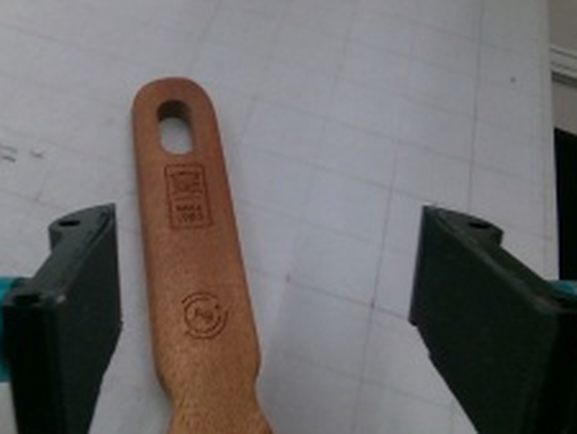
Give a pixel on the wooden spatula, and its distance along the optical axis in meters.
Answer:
[201, 337], 0.129 meters

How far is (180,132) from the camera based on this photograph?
0.168m

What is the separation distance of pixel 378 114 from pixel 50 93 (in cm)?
10.6

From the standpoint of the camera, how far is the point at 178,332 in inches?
5.04

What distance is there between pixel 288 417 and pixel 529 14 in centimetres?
18.6

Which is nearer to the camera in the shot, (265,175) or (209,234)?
(209,234)

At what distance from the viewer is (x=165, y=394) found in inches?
5.08

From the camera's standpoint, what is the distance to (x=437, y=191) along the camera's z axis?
0.178 metres

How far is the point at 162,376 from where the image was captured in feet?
0.407

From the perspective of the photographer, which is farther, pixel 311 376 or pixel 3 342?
pixel 311 376

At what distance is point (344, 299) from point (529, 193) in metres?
0.074

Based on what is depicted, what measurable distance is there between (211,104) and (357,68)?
5.8 centimetres

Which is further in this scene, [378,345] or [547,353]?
[378,345]

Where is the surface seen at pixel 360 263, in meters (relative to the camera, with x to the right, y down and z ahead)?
(0.019, 0.013, 0.159)

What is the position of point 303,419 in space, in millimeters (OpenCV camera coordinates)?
(3, 48, 134)

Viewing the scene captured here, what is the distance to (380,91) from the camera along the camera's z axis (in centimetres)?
19.4

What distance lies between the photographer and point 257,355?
5.14 inches

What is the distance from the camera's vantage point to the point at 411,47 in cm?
20.8
